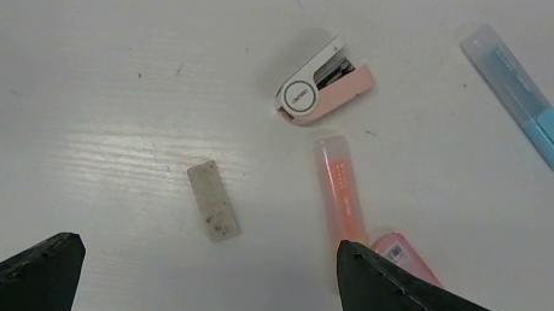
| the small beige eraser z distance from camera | 13 inches |
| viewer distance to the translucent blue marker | 13 inches |
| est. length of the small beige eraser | 2 inches |
